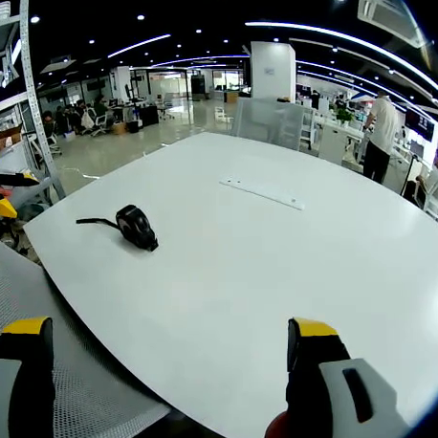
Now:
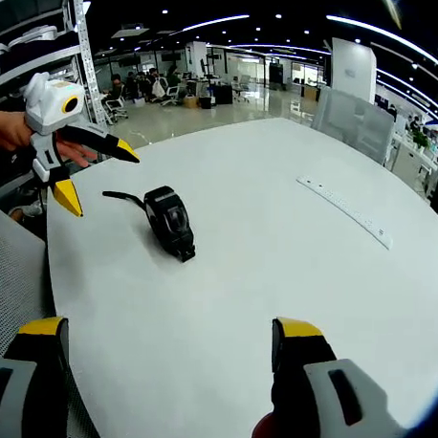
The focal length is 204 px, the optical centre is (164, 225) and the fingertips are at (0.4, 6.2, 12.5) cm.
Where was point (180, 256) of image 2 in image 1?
[149, 247]
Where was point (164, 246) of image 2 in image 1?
[136, 243]
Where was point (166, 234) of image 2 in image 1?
[137, 235]
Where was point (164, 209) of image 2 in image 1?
[133, 219]
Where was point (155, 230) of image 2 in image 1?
[126, 236]
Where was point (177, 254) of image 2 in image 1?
[146, 247]
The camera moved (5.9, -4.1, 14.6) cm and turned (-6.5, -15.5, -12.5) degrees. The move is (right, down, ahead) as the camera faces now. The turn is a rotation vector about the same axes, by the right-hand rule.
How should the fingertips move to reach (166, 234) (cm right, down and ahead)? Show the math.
Match in image 1: (137, 235)
Lens distortion: small
Corrected for the turn = (137, 235) rotated by (6.5, 15.5, 12.5) degrees = (193, 212)
Disparity in x = 193 − 166 = 27 px
Pixels from centre = 193 − 164 = 29 px
Depth = (focal length × move right − pixels from centre × move ahead) / disparity = (204 × 5.9 − 29 × 14.6) / 27 = (1203.6 − 423.4) / 27 = 780.2 / 27 = 28.9 cm
Right of the camera = (x − centre x) × depth / focal length = (166 − 164) × 28.9 / 204 = 0.3 cm
Down from the camera = (y − centre y) × depth / focal length = (234 − 225) × 28.9 / 204 = 1.3 cm
Offset = (right, down, depth) − fingertips = (0.3, 1.3, 28.9) − (0.4, 6.2, 12.5) = (-0.1, -4.9, 16.4) cm
Between the fingers? no
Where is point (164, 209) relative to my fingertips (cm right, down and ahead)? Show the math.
Match in image 1: (133, 219)
Lens distortion: small
Corrected for the turn = (133, 219) rotated by (6.5, 15.5, 12.5) degrees = (193, 195)
Disparity in x = 193 − 164 = 29 px
Pixels from centre = 193 − 164 = 29 px
Depth = (focal length × move right − pixels from centre × move ahead) / disparity = (204 × 5.9 − 29 × 14.6) / 29 = (1203.6 − 423.4) / 29 = 780.2 / 29 = 26.9 cm
Right of the camera = (x − centre x) × depth / focal length = (164 − 164) × 26.9 / 204 = 0.0 cm
Down from the camera = (y − centre y) × depth / focal length = (209 − 225) × 26.9 / 204 = -2.1 cm
Offset = (right, down, depth) − fingertips = (0.0, -2.1, 26.9) − (0.4, 6.2, 12.5) = (-0.4, -8.3, 14.4) cm
Between the fingers? no
